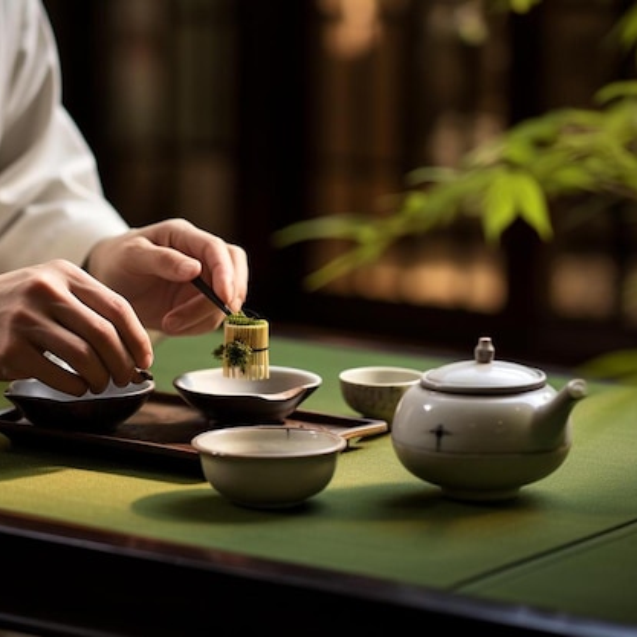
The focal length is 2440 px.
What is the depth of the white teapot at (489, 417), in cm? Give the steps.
Edge pixels: (406, 390), (565, 460)
True size ~ 11.5 cm
Size in the image = sqrt((565 - 406)**2 + (460 - 390)**2) = 174 px
Distance from the camera = focal length * true size / size in the image = 2440 * 11.5 / 174 = 161.3 cm
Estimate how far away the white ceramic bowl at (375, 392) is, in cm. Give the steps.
Edge pixels: (338, 376), (422, 375)
True size ~ 6.4 cm
Size in the image = sqrt((422 - 338)**2 + (376 - 375)**2) = 84 px
Distance from the camera = focal length * true size / size in the image = 2440 * 6.4 / 84 = 185.9 cm
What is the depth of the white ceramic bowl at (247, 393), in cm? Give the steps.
Edge pixels: (173, 383), (322, 383)
True size ~ 11.0 cm
Size in the image = 322 - 173 = 149 px
Distance from the camera = focal length * true size / size in the image = 2440 * 11.0 / 149 = 180.1 cm
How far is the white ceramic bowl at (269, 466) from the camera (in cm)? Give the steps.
Edge pixels: (191, 443), (346, 443)
True size ~ 10.3 cm
Size in the image = 346 - 191 = 155 px
Distance from the camera = focal length * true size / size in the image = 2440 * 10.3 / 155 = 162.1 cm
